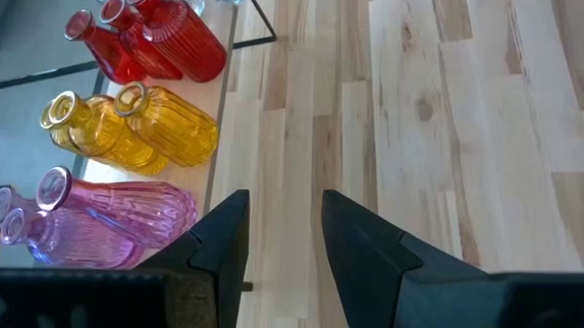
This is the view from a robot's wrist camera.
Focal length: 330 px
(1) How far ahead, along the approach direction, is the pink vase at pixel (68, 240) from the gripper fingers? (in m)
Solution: 0.148 m or so.
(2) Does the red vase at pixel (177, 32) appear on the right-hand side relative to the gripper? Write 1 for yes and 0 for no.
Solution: 0
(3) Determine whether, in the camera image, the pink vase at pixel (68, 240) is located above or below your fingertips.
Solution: The pink vase at pixel (68, 240) appears below the fingertips in the camera image.
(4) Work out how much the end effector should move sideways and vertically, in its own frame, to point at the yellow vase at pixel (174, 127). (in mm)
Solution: Move 92 mm left and 35 mm down.
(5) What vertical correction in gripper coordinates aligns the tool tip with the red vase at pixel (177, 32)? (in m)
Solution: You'd move 0.051 m up.
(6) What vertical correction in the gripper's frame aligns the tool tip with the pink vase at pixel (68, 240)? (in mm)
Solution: Go 122 mm down.
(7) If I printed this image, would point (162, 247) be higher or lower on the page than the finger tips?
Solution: Point (162, 247) is lower in the image.
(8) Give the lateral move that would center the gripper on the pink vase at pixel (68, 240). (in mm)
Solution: 181 mm left, roughly.
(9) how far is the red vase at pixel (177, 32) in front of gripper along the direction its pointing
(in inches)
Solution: 10.4 in ahead.
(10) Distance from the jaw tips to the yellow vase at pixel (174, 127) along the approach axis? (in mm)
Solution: Roughly 206 mm.
